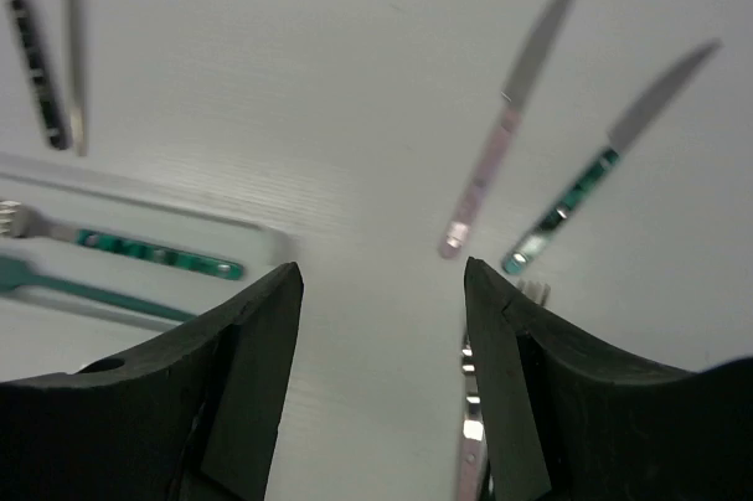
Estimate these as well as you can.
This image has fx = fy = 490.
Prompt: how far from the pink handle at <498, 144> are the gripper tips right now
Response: 8.4in.

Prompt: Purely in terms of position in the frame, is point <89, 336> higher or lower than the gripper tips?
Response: Lower.

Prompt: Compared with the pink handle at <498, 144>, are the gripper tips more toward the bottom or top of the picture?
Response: Bottom.

